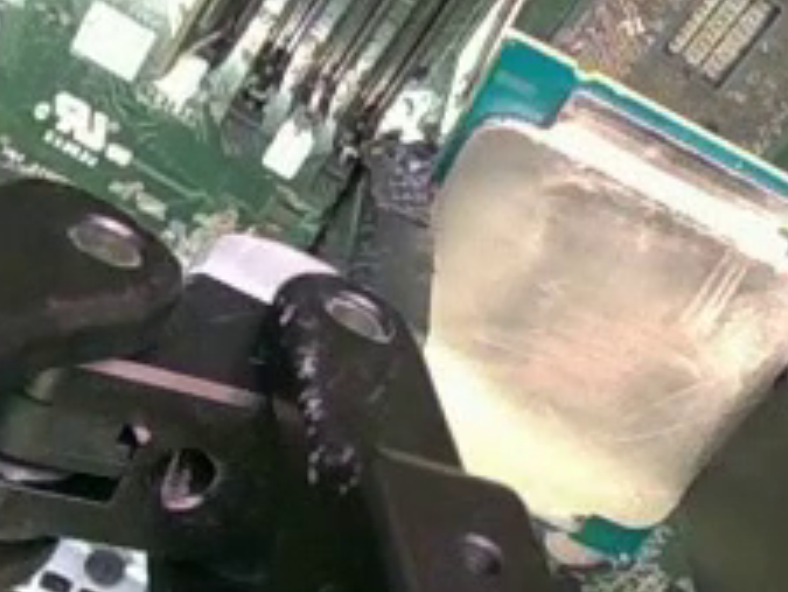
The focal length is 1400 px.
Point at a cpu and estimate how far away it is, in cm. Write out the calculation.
Location: (625, 303)
Opposite edges: (432, 220), (756, 395)
Size in the image = sqrt((756 - 432)^2 + (395 - 220)^2) = 368 px
Real size ≈ 4.0 cm
Distance from the camera = focal length * real size / size in the image = 1400 * 4.0 / 368 = 15.2 cm
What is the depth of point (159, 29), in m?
0.27
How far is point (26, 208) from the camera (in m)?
0.10
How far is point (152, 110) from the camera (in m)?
0.28
